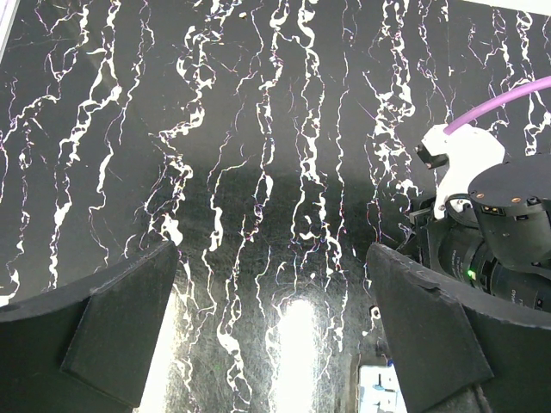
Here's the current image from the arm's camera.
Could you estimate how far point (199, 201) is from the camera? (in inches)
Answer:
roughly 15.8 inches
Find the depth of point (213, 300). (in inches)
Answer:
roughly 15.0 inches
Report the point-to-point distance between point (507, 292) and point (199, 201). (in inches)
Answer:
roughly 12.3 inches
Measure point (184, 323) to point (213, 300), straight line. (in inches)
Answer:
roughly 1.5 inches
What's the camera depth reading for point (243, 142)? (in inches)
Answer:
roughly 16.7 inches
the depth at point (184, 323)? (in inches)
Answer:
roughly 14.6 inches
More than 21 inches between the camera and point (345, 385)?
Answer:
no
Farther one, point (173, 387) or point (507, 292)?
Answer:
point (173, 387)
